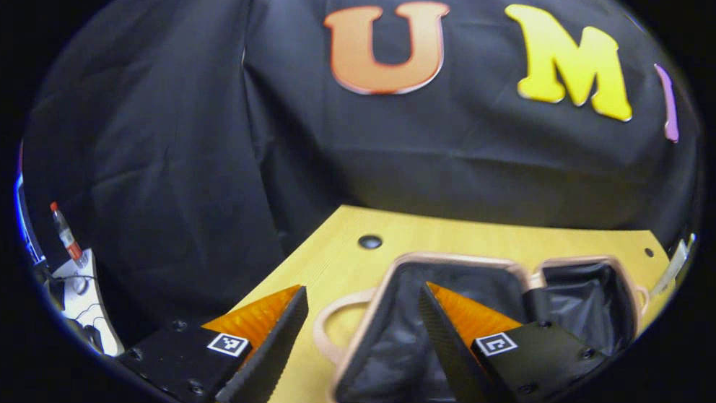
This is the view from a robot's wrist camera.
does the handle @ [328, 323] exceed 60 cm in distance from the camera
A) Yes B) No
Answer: B
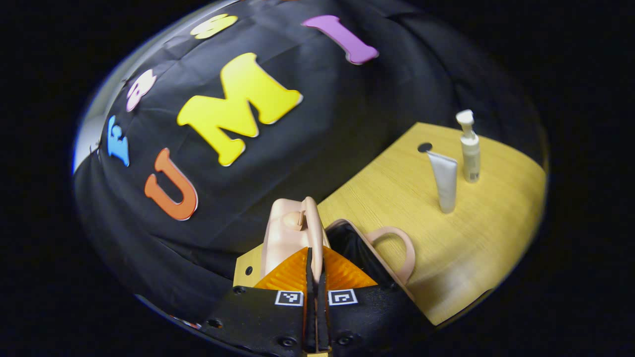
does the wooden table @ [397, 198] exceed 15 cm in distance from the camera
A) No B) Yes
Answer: B
